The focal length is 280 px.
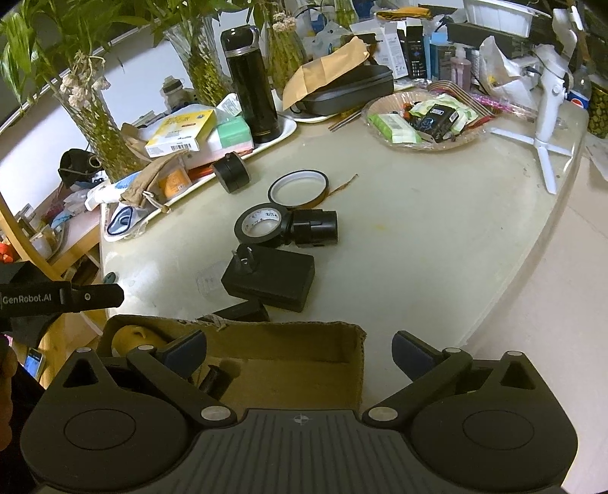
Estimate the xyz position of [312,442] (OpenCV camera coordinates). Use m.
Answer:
(0.002, 0.033, 0.046)

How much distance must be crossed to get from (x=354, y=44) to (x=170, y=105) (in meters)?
0.67

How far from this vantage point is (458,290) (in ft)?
0.86

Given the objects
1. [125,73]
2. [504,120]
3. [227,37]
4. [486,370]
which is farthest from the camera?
[125,73]

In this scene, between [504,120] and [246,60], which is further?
[504,120]

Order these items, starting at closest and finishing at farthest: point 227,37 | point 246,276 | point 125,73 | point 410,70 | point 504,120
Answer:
point 246,276
point 227,37
point 504,120
point 410,70
point 125,73

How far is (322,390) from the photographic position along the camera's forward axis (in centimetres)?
22.3

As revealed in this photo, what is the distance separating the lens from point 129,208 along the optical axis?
1.263 feet

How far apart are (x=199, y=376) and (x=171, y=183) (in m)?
0.32

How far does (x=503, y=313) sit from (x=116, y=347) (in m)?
0.38

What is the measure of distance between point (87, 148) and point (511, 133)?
129.5cm

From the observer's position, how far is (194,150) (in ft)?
1.43

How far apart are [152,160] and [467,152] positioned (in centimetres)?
57.4

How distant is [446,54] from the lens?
493 millimetres

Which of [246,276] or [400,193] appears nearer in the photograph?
[246,276]

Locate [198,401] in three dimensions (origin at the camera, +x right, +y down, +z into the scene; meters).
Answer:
(-0.024, 0.032, 0.058)

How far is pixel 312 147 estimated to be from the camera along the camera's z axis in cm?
48.4

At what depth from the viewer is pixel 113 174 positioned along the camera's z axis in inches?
19.78

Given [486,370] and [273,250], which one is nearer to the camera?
[486,370]

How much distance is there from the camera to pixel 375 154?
1.423 feet

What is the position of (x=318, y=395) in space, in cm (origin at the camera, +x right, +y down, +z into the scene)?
(1.5, 11.0, 22.1)

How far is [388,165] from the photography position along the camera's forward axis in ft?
1.35

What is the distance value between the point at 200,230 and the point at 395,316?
0.966ft
